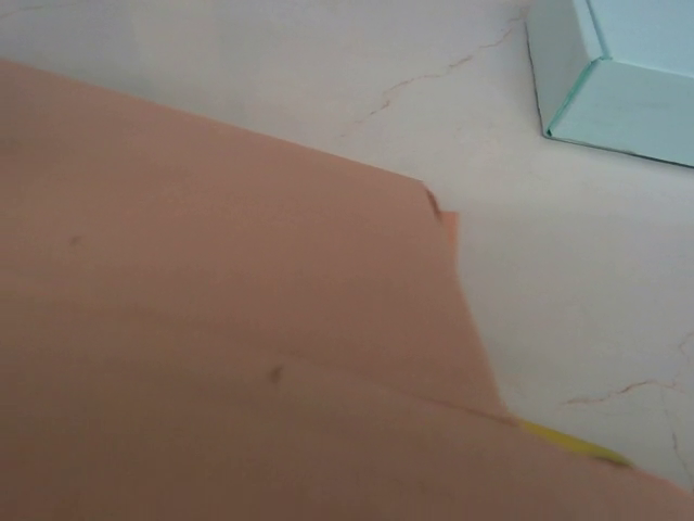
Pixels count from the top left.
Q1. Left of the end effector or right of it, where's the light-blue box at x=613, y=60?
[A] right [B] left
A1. [A] right

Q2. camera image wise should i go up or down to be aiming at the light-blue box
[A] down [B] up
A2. [B] up

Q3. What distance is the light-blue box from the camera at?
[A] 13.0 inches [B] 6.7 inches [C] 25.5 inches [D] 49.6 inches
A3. [B] 6.7 inches

